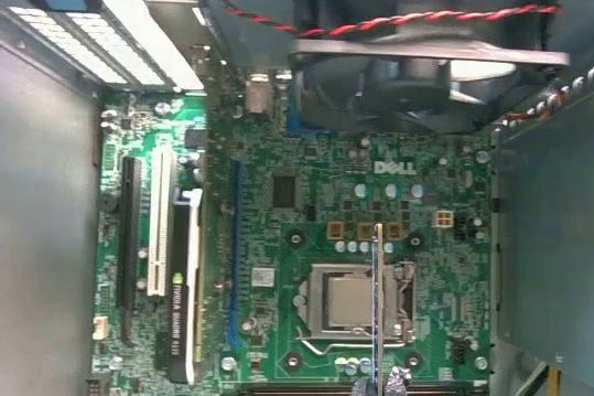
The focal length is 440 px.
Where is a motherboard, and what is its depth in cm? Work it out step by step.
Pixel: (240, 213)
Edge pixels: (96, 274), (488, 277)
Apparent span = √((488 − 96)² + (277 − 274)²) = 392 px
True span ≈ 24.3 cm
Depth = focal length × true span ÷ apparent span = 440 × 24.3 ÷ 392 = 27.3 cm
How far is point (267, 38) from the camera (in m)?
0.198
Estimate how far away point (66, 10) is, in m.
0.149
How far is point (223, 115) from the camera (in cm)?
22.6
